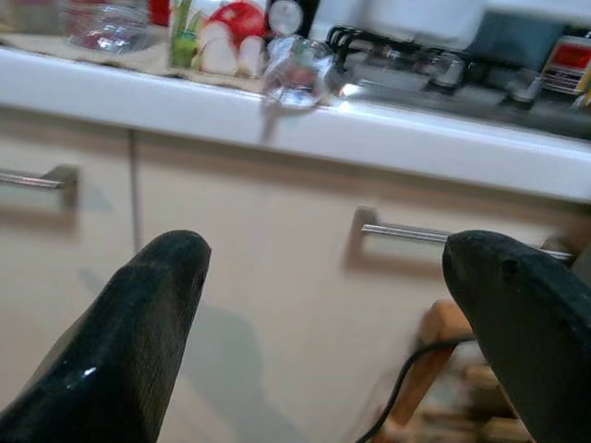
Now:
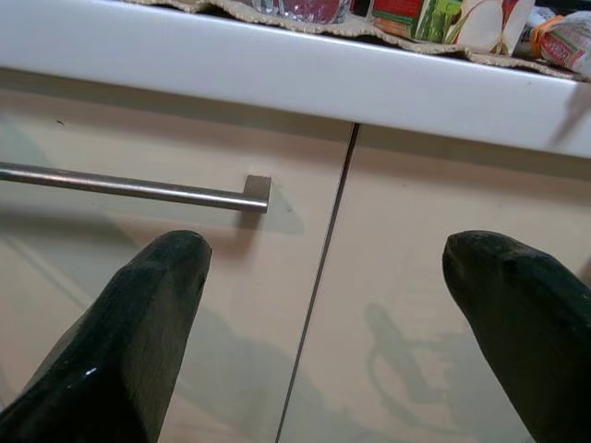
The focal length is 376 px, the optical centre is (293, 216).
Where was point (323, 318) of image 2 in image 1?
hidden
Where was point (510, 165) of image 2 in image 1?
[249, 158]
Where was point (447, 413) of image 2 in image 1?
[280, 379]
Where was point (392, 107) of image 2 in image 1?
[141, 114]
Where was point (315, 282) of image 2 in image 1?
hidden
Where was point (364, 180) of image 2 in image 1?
[147, 169]
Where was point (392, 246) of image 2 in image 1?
[185, 223]
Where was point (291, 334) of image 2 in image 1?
hidden
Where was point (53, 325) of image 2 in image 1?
out of view
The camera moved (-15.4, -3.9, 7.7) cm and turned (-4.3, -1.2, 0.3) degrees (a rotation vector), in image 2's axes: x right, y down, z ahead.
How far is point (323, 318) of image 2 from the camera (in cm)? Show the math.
Match in image 1: hidden, so can't triangulate
Estimated depth ≈ 29.1 cm
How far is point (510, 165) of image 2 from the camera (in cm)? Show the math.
Match in image 1: (249, 158)
Lens distortion: small
Corrected for the turn = (249, 158) rotated by (4.3, 1.2, -0.3) degrees = (256, 129)
Disparity in x = 256 − 510 = -254 px
Pixels from centre = 256 − 293 = -37 px
Depth = (focal length × move right − pixels from centre × move ahead) ÷ disparity = (376 × (-15.4) − (-37) × 7.7) ÷ (-254) = (-5790.4 − (-284.9)) ÷ (-254) = -5505.5 ÷ (-254) = 21.7 cm
